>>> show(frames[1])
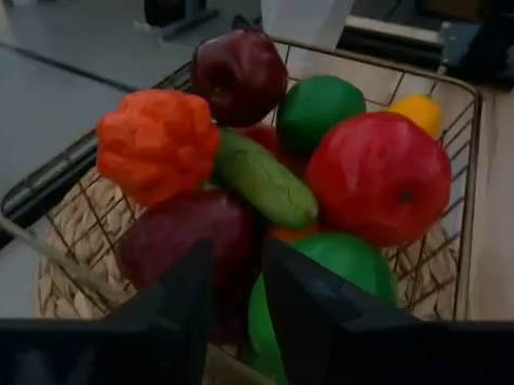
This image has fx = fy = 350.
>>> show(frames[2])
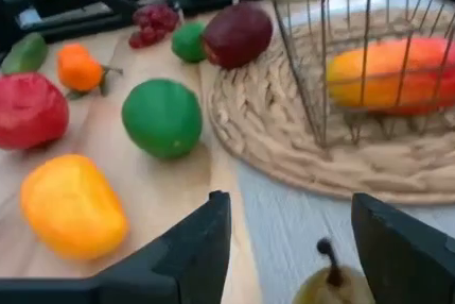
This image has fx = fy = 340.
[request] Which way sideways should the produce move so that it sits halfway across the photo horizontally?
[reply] Right
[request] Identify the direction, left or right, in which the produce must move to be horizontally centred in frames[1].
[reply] Right
